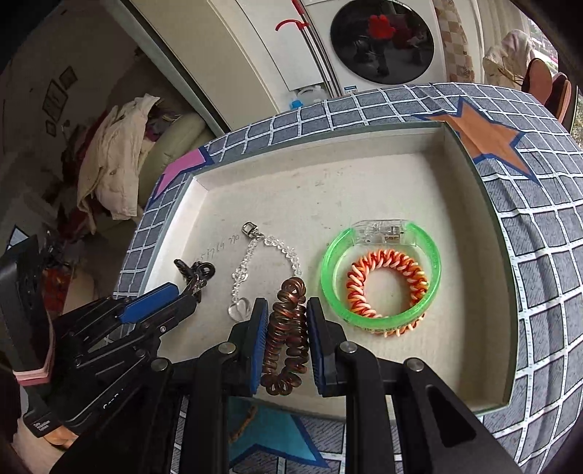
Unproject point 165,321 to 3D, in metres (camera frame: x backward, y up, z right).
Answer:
(-0.141, -0.052, -0.088)

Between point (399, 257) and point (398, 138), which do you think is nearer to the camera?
point (399, 257)

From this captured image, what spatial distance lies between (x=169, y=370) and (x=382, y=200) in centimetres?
17.6

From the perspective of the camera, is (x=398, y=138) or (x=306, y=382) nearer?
(x=306, y=382)

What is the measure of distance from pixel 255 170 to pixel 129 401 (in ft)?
0.77

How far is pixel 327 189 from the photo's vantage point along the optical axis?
0.633 feet

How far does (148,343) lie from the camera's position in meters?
0.12

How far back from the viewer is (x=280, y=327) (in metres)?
0.11

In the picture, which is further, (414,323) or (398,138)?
(398,138)

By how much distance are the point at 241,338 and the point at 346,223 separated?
119mm

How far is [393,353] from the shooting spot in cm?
11.2

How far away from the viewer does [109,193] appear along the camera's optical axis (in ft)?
2.50

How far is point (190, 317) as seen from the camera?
0.615 feet

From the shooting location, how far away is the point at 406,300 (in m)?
0.12

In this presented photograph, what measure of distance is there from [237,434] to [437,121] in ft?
0.97

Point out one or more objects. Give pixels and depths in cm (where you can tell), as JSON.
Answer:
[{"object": "green bangle", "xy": [381, 277]}, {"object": "brown coil", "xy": [286, 335], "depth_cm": 10.7}]

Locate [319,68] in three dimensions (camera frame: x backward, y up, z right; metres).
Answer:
(-0.689, 0.740, 0.137)

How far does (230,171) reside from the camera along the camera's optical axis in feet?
0.80
